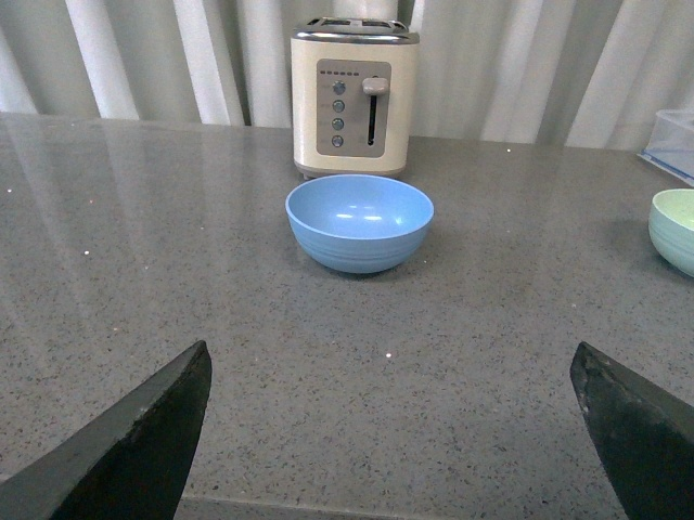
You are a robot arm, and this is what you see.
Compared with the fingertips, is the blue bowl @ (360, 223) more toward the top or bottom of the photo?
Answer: Top
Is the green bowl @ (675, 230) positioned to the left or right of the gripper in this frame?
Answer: Right
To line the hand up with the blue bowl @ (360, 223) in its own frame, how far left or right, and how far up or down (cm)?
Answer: Right by 0.6 centimeters, down by 12.2 centimeters
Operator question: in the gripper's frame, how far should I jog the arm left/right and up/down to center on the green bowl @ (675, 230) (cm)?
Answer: Right by 28.9 centimeters, down by 9.7 centimeters
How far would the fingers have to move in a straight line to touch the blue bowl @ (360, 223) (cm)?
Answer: About 36.5 centimeters
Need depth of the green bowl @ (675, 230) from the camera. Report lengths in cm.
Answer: About 38.9 centimeters
